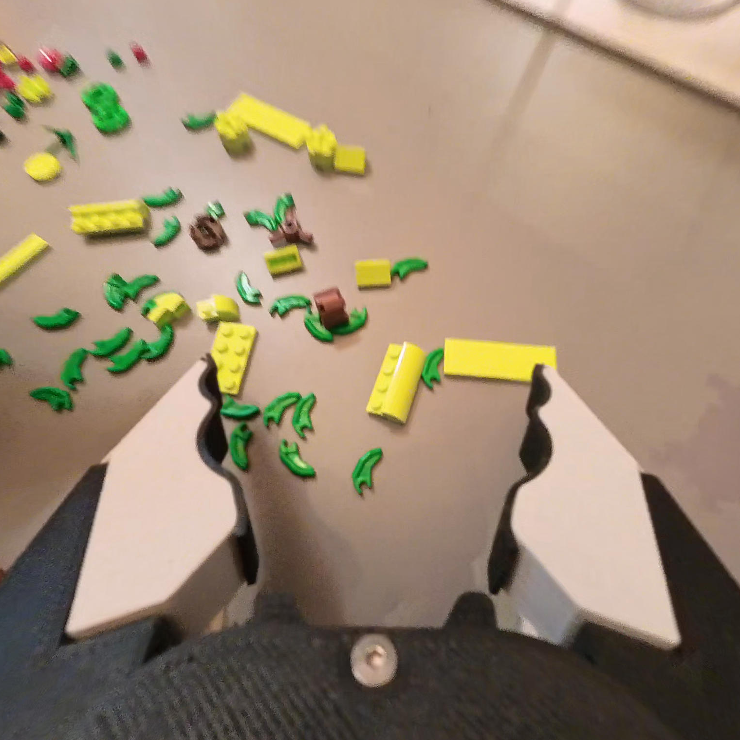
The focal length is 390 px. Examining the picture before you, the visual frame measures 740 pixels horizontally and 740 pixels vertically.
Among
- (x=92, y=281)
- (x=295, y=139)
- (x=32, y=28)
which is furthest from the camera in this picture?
(x=32, y=28)

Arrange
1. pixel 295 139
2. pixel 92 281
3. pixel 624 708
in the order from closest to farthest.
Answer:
pixel 624 708 → pixel 92 281 → pixel 295 139

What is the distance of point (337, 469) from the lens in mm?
156

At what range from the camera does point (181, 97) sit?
0.24 metres

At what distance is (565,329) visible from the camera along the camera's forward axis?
0.18 meters

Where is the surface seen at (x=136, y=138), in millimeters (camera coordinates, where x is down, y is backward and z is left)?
(-129, -229, 130)

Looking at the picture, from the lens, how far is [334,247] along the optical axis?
198 mm

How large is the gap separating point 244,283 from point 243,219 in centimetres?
4.1

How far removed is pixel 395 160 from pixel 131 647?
0.755 feet

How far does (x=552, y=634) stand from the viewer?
6.3cm

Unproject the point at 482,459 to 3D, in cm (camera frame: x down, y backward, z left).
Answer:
(3.7, -15.7, -4.6)

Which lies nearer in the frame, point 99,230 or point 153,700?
point 153,700

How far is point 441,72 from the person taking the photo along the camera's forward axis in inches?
9.66

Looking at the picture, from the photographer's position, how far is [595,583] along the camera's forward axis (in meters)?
0.06

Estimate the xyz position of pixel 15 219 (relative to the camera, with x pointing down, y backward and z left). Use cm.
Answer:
(-7.6, -20.8, 18.1)

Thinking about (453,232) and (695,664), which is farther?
(453,232)

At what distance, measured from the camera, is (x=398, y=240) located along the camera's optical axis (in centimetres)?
19.9

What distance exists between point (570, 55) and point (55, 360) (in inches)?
13.08

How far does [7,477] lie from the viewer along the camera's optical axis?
157 mm

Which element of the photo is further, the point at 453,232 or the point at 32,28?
the point at 32,28

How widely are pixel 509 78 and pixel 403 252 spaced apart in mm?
142

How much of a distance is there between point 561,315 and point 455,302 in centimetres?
4.9

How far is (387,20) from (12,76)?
0.764 ft
